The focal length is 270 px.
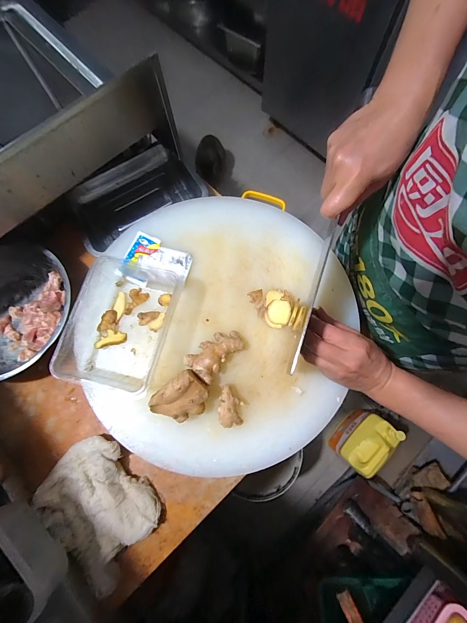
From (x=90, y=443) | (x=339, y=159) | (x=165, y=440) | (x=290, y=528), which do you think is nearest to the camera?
(x=339, y=159)

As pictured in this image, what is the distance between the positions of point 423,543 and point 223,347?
689 mm

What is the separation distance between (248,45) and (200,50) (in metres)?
0.474

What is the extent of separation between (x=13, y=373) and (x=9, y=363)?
0.070 metres

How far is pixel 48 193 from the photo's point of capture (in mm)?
429

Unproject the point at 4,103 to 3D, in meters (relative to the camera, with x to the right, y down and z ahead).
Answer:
(-0.567, -0.514, 0.673)

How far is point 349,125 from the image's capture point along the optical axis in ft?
0.873

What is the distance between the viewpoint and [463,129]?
7.05 inches

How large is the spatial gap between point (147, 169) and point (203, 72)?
139.7cm

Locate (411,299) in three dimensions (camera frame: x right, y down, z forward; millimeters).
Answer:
(202, -13, 309)

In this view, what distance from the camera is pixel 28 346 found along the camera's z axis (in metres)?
0.459

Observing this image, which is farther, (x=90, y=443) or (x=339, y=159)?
(x=90, y=443)

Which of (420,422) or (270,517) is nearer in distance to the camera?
(420,422)

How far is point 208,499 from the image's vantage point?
0.412 metres

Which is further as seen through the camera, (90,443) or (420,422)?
(90,443)

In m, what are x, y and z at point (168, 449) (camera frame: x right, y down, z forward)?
(-0.083, 0.176, 0.349)

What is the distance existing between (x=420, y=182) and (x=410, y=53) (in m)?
0.120

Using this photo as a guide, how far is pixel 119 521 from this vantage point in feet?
1.246

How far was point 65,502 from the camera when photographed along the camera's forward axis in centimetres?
39.9

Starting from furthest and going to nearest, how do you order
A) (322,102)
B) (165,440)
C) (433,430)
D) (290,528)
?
(322,102) > (290,528) > (165,440) > (433,430)

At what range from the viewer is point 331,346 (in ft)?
1.019

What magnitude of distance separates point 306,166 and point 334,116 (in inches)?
10.27

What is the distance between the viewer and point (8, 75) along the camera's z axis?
63.1 centimetres
